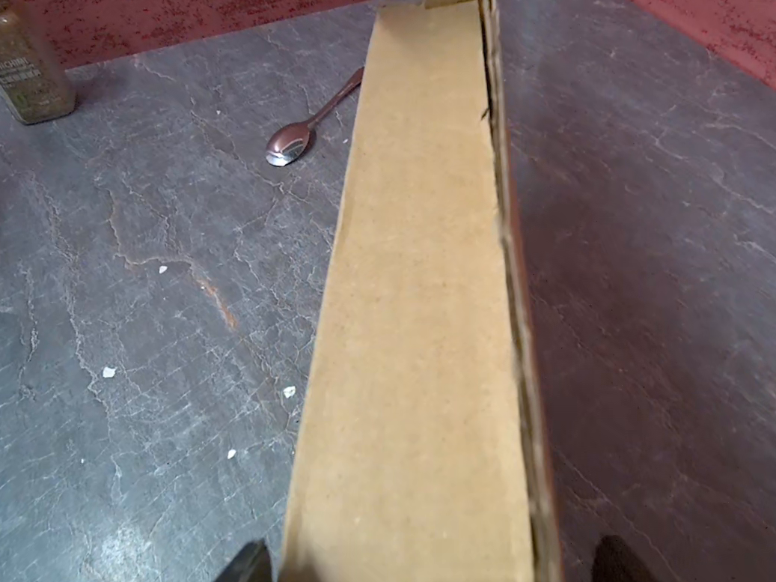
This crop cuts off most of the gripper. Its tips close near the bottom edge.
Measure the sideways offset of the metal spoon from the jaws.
12.1 centimeters left.
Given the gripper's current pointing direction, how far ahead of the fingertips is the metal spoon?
About 38.7 centimeters.
